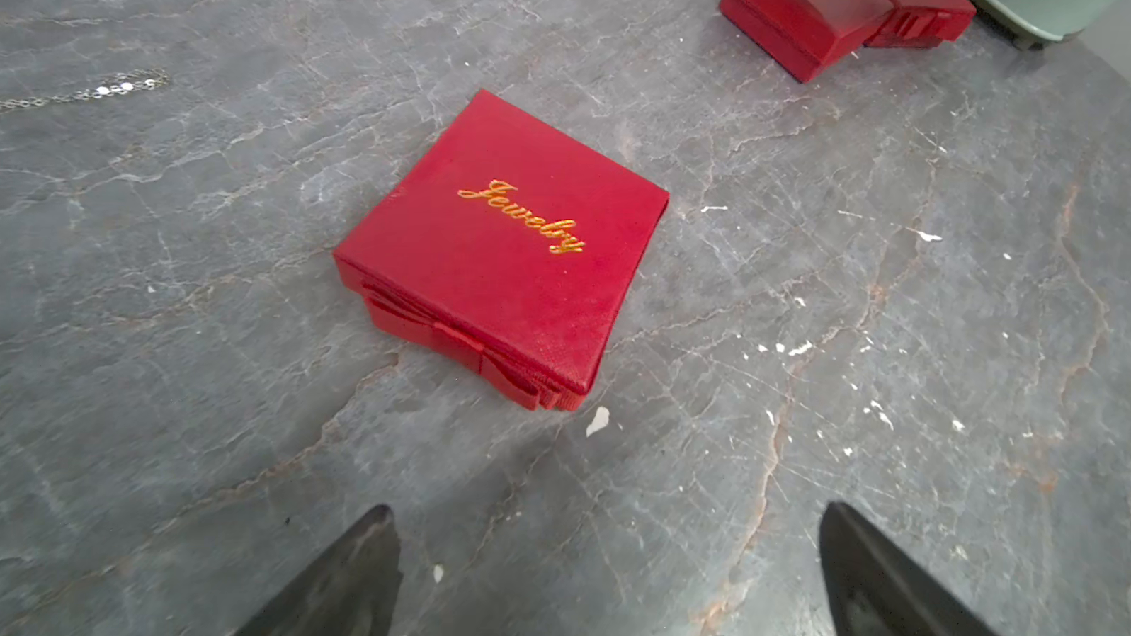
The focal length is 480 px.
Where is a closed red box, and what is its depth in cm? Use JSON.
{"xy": [503, 246], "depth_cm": 15.6}
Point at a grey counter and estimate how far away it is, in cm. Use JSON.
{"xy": [889, 338], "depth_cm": 22.7}
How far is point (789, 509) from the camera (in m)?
0.175
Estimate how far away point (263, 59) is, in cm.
21.0
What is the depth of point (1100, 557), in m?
0.200
